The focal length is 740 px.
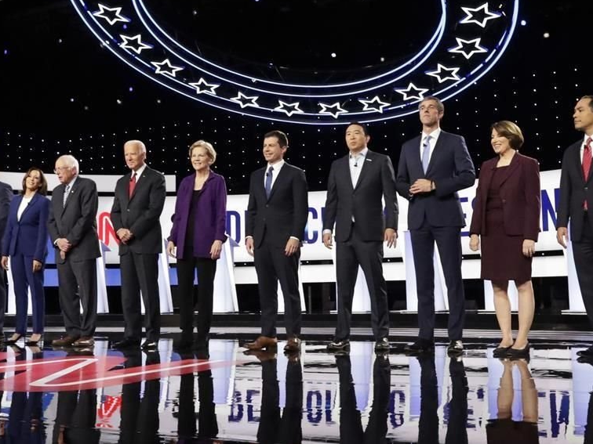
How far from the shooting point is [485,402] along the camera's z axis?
8.52 ft

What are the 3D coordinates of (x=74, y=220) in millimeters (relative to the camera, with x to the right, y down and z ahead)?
(-1641, -11, 5405)

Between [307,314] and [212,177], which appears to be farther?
[307,314]

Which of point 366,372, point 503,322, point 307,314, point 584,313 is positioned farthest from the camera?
point 307,314

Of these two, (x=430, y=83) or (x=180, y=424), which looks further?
(x=430, y=83)

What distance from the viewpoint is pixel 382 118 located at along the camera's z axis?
34.9ft

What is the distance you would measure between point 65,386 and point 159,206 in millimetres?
2281

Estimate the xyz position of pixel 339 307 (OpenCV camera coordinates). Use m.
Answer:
(0.27, 0.55, 4.77)

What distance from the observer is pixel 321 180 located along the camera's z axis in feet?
41.3

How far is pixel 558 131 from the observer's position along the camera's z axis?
36.3ft

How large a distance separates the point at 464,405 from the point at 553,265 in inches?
232

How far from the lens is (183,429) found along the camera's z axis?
7.20ft

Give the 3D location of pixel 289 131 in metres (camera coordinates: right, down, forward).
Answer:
(-0.13, -1.59, 13.04)

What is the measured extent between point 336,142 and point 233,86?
3031mm

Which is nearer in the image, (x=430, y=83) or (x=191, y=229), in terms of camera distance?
(x=191, y=229)

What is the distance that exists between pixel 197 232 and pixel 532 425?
3.24 meters

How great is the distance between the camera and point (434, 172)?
4541mm

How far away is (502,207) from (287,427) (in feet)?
8.52

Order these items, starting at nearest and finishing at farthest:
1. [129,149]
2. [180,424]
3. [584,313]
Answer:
[180,424]
[129,149]
[584,313]

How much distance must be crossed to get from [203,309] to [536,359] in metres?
2.21

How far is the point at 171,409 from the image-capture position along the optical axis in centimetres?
251

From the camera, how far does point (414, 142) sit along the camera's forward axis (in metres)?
4.66

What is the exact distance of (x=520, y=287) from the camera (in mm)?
4379
